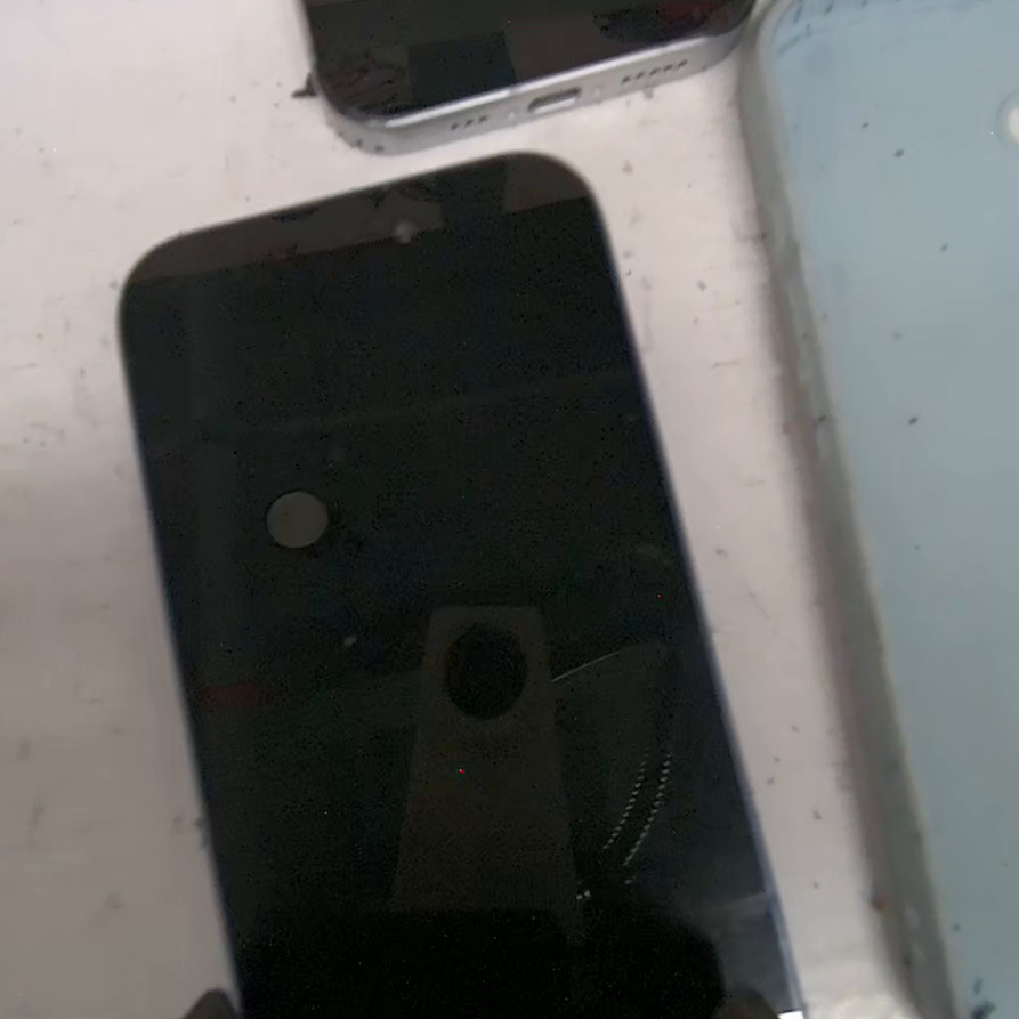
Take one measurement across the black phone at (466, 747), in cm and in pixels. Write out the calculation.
Physical span ≈ 7.1 cm
Edge pixels: (203, 796), (720, 700)
Span in pixels = √((720 − 203)² + (796 − 700)²) = 526 px
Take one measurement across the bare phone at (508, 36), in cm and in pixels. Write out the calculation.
Physical span ≈ 6.6 cm
Edge pixels: (310, 36), (737, 36)
Span in pixels = 737 − 310 = 427 px
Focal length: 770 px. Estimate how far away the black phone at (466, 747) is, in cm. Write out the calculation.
Distance = focal length × physical span / span in pixels = 770 × 7.1 / 526 = 10.4 cm
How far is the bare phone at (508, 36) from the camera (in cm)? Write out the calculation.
Distance = focal length × physical span / span in pixels = 770 × 6.6 / 427 = 11.9 cm
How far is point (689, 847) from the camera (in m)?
0.100
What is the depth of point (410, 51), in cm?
11.8
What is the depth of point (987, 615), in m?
0.109
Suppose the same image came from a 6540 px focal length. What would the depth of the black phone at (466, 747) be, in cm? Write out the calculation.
Distance = focal length × physical span / span in pixels = 6540 × 7.1 / 526 = 88.3 cm
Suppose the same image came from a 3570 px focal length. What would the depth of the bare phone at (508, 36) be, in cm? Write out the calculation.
Distance = focal length × physical span / span in pixels = 3570 × 6.6 / 427 = 55.2 cm
